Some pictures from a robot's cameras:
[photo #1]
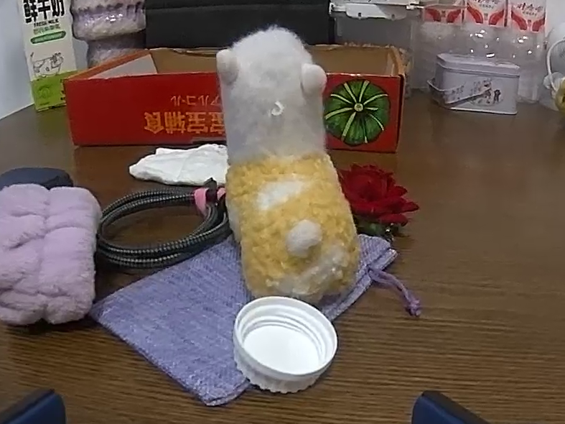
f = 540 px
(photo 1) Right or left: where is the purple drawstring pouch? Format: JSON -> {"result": "left"}
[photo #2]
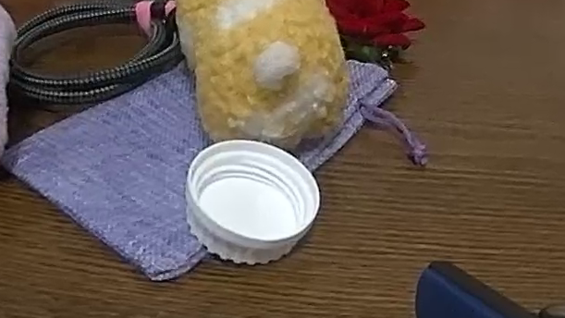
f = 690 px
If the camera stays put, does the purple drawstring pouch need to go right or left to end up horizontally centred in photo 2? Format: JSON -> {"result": "right"}
